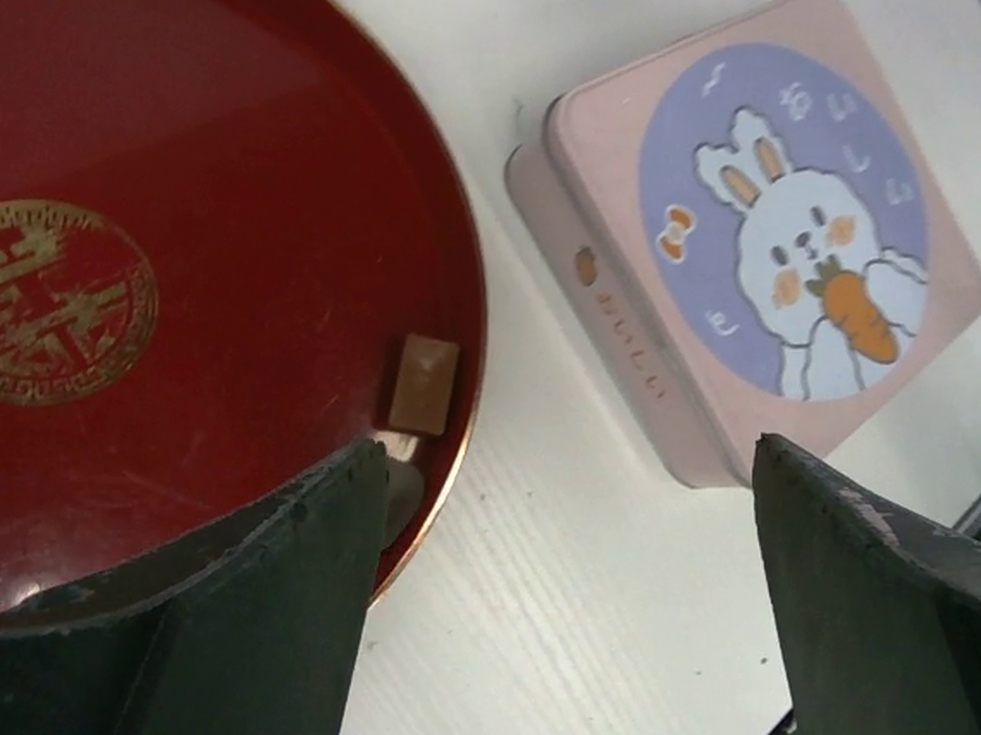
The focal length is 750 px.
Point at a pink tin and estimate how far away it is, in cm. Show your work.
Position in the image: (725, 191)
Edge pixels: (655, 56), (854, 430)
Size in pixels = sqrt((854 - 655)^2 + (430 - 56)^2) = 424 px
True size ≈ 17.8 cm
Depth = focal length * true size / size in pixels = 750 * 17.8 / 424 = 31.5 cm
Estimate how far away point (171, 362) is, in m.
0.263
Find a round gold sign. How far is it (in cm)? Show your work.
Position in the image: (31, 286)
Edge pixels: (32, 200), (32, 405)
Size in pixels = 405 - 200 = 205 px
True size ≈ 7.1 cm
Depth = focal length * true size / size in pixels = 750 * 7.1 / 205 = 26.0 cm
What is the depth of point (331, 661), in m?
0.113
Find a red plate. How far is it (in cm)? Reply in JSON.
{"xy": [157, 231], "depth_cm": 26.8}
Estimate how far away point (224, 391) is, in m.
0.269
